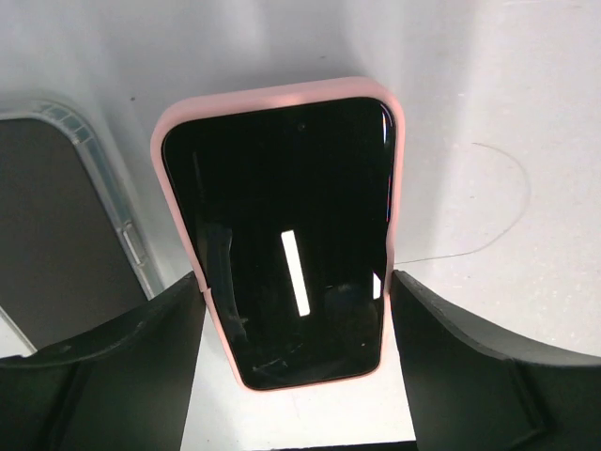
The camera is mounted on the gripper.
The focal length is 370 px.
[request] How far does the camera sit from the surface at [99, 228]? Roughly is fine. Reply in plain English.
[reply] The z-distance from the camera to the surface at [99, 228] is 14 centimeters.
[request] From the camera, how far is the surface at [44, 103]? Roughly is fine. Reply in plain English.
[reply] The surface at [44, 103] appears at a camera distance of 12 centimeters.
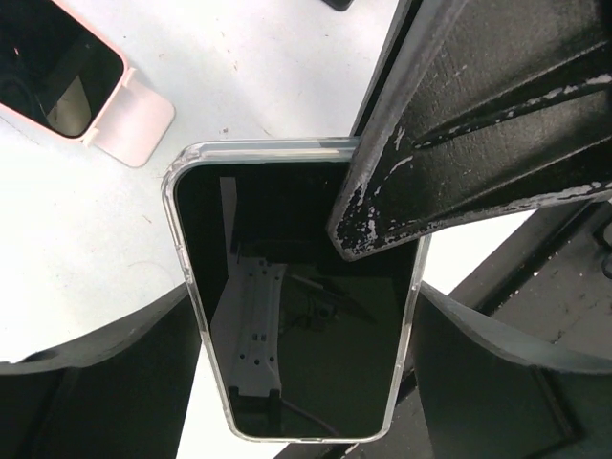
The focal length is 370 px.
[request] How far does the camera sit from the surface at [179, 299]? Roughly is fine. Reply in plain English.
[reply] The z-distance from the camera to the surface at [179, 299] is 12 centimeters.
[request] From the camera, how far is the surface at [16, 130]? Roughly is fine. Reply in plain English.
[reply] The surface at [16, 130] appears at a camera distance of 33 centimeters.
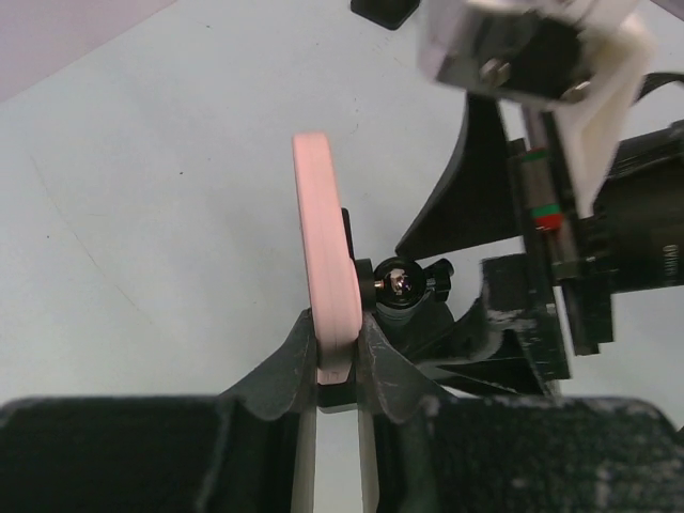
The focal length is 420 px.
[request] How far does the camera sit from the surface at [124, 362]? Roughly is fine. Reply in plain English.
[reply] The z-distance from the camera to the surface at [124, 362] is 38 centimeters.
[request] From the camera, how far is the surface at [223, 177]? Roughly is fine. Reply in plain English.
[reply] The surface at [223, 177] appears at a camera distance of 44 centimeters.
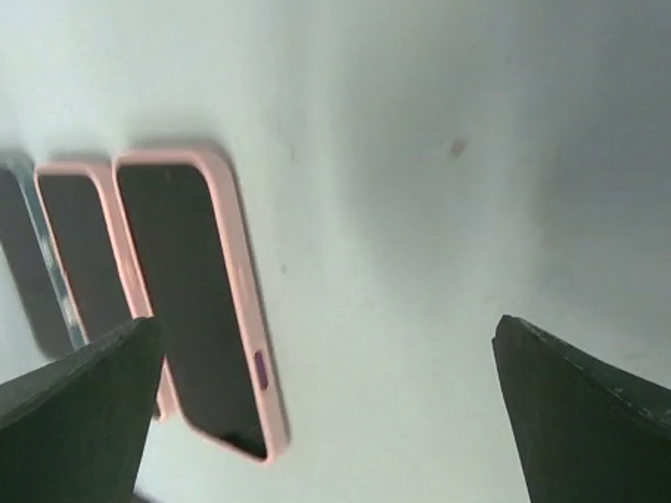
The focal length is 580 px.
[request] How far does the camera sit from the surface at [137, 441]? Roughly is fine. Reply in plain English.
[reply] The z-distance from the camera to the surface at [137, 441] is 13 centimeters.
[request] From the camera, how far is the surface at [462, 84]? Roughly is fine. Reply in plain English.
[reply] The surface at [462, 84] appears at a camera distance of 16 centimeters.
